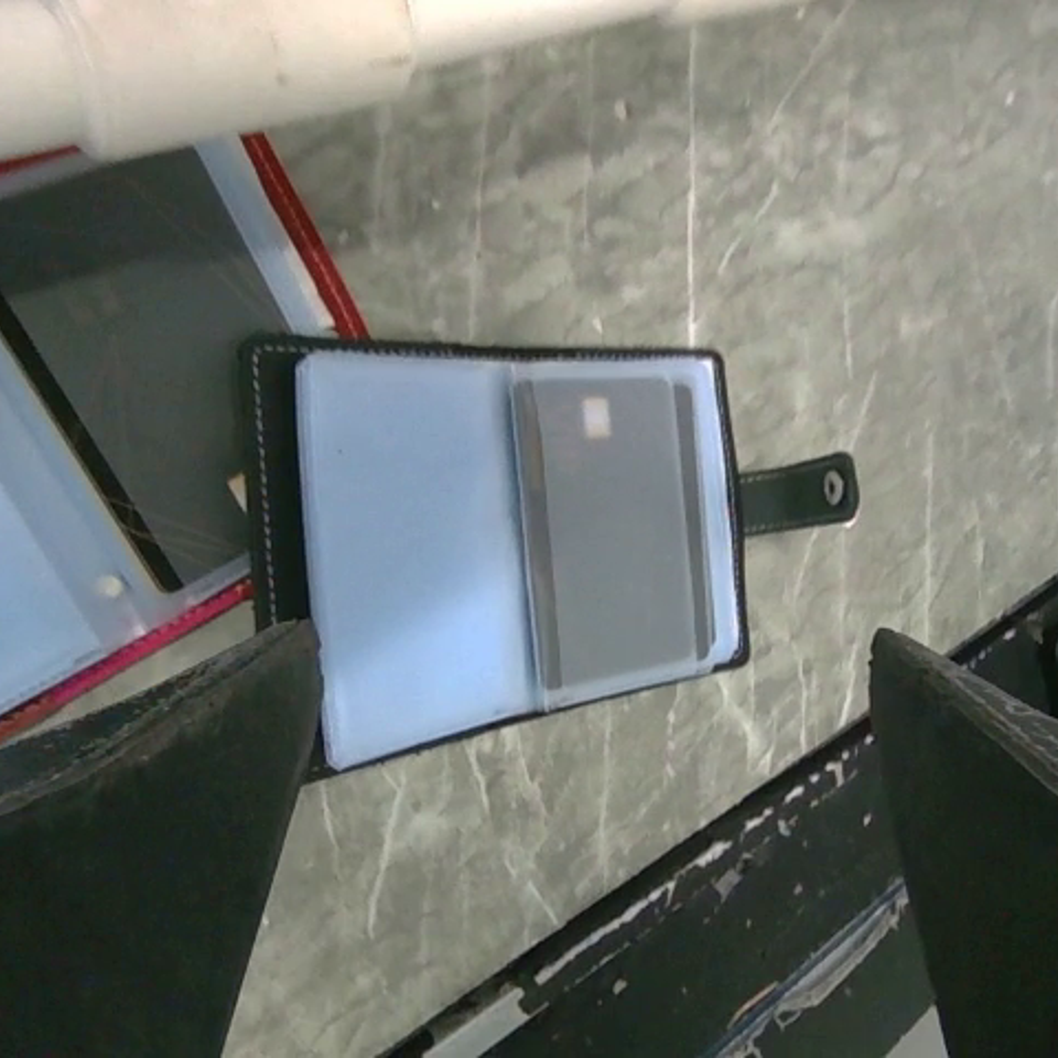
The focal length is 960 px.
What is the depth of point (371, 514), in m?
0.227
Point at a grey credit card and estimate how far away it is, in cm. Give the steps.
Pixel: (602, 430)
Edges: (603, 382), (627, 675)
Apparent size = √((627 − 603)² + (675 − 382)²) = 294 px
Real size ≈ 8.5 cm
Depth = focal length × real size ÷ apparent size = 960 × 8.5 ÷ 294 = 27.8 cm
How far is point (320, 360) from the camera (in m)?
0.217
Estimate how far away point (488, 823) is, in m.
0.264
